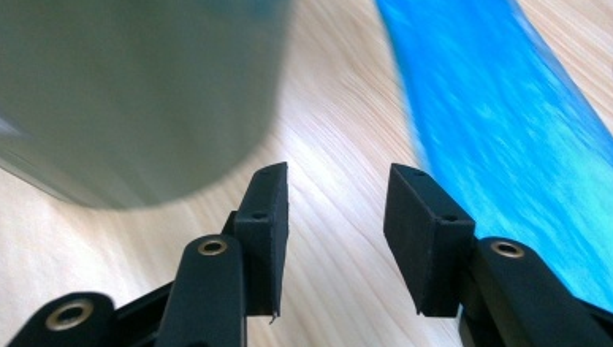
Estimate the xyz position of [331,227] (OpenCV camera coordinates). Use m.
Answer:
(0.013, 0.029, 0.183)

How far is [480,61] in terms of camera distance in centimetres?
25.8

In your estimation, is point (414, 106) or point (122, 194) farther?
point (414, 106)

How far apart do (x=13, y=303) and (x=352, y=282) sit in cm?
15.4

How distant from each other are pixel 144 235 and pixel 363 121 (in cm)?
14.3

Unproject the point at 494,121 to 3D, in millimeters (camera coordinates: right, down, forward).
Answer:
(126, -35, 230)

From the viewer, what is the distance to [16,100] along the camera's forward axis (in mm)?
91

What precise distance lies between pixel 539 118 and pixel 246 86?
206 millimetres

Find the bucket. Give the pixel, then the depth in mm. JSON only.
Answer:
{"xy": [127, 83], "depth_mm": 100}

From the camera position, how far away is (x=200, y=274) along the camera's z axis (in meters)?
0.061

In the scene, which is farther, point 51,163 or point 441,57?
point 441,57

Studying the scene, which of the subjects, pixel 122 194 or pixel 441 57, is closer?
pixel 122 194

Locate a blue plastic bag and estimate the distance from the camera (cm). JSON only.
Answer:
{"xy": [515, 137], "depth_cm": 22.5}

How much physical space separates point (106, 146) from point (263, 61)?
0.068 m

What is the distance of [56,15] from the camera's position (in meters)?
0.074

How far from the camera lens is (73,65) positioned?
0.087 m

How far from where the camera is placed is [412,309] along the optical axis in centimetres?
16.6

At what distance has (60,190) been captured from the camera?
0.151 meters

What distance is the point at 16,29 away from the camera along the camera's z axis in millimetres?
74
